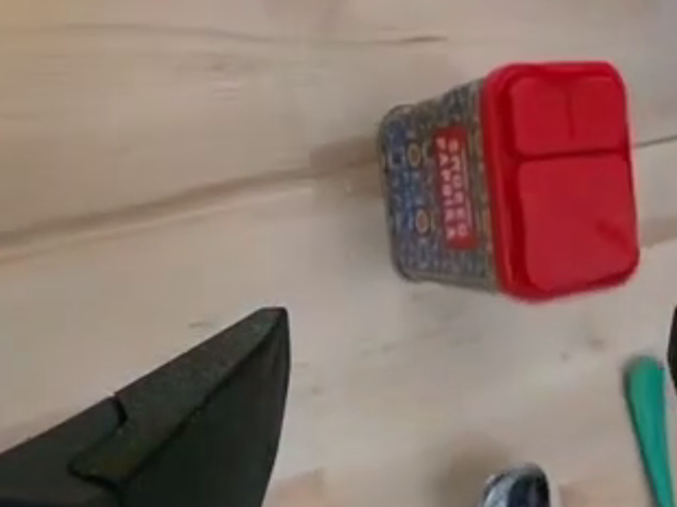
[request] If this photo were rotated 180 degrees, would the red-lidded spice tin near (503, 153) end up right of centre?
a. no
b. yes
[reply] a. no
[request] After a quarter turn to the left, which edge would the red flip-top lid be closer to, the bottom or top?
a. bottom
b. top
[reply] b. top
